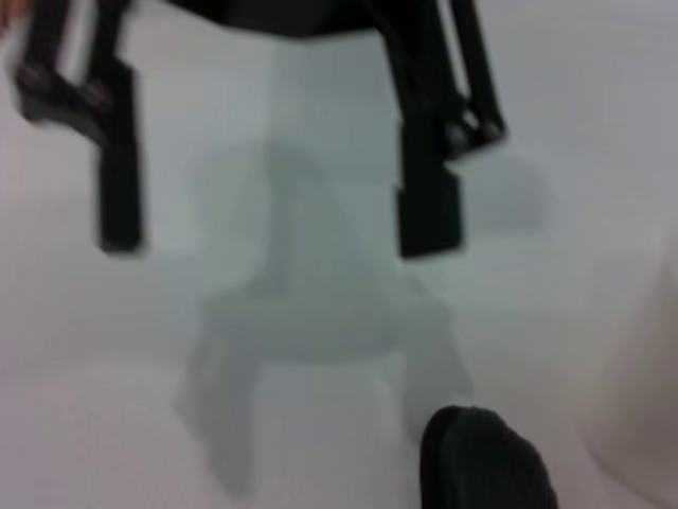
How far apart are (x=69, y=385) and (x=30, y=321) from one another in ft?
0.101

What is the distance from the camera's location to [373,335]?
26.4cm

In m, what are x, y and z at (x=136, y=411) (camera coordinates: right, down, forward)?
(-0.073, 0.054, 0.225)

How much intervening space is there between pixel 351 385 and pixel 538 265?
11.7cm

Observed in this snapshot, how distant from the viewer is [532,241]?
317 millimetres

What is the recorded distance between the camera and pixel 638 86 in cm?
42.4

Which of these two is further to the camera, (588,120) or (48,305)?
(588,120)

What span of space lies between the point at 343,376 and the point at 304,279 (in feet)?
0.157

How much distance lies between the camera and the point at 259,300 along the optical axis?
26.4cm

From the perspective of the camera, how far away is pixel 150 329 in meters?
0.246

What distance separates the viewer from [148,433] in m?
0.222

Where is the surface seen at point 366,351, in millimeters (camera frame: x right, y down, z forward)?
(8, 39, 259)

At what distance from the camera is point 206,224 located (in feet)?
0.928

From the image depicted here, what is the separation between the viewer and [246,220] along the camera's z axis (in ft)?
0.947

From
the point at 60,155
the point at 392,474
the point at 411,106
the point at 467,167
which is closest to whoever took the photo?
the point at 411,106

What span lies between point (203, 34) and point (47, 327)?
20.0cm

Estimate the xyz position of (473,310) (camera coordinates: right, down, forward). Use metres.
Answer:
(0.056, 0.024, 0.283)

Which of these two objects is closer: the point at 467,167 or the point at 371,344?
the point at 371,344

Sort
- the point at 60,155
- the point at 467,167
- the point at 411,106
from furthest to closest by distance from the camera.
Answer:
the point at 467,167, the point at 60,155, the point at 411,106

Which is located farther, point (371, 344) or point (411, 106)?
point (371, 344)

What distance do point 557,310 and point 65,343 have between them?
20.7 centimetres

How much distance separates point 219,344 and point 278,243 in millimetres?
57

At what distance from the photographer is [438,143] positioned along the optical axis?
155 mm
